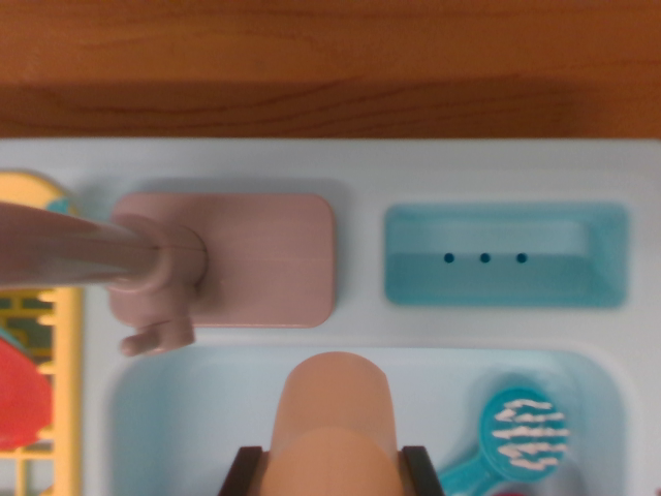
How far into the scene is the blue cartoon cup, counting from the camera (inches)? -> I don't see the blue cartoon cup anywhere in the frame.
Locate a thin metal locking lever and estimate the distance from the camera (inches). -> I'd need a view that shows the thin metal locking lever, and this one doesn't.
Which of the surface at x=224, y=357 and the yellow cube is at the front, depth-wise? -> I don't see any yellow cube in this image.
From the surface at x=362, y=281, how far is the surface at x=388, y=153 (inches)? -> 2.0 inches.
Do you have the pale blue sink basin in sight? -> Yep.
